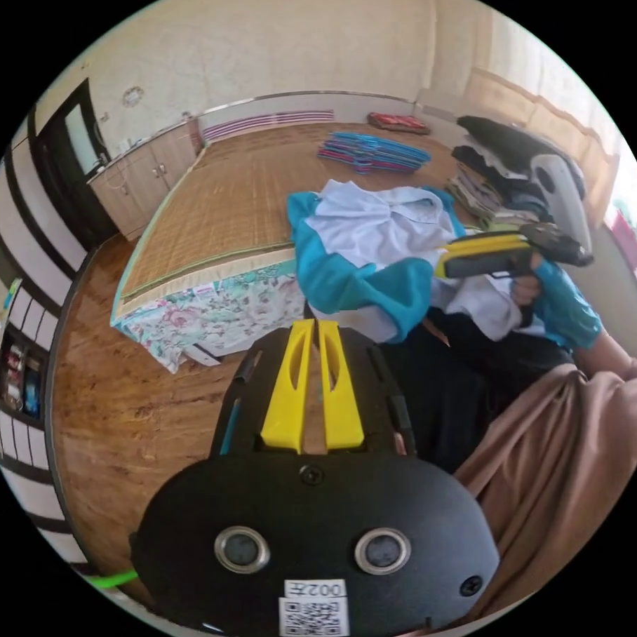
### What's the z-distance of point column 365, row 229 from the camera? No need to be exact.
42 cm

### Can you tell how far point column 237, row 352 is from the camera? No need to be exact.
86 cm

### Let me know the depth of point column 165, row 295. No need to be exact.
37 cm

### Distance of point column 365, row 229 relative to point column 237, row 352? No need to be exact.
75 cm

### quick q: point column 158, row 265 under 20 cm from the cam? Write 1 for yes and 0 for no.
0

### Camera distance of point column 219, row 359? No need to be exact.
81 cm

